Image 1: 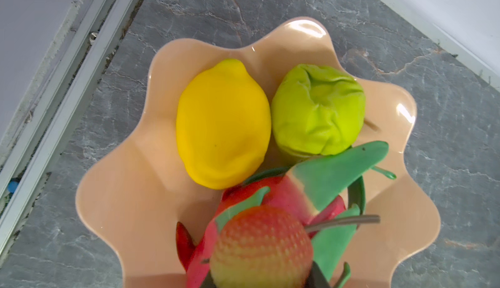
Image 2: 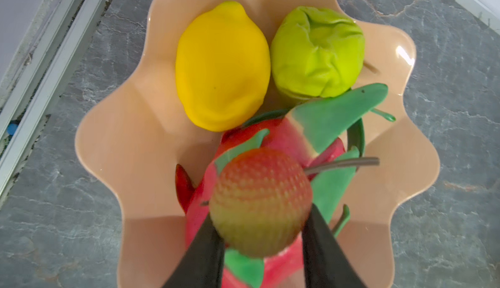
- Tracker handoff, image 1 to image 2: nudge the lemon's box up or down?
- Up.
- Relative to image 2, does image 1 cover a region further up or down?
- Up.
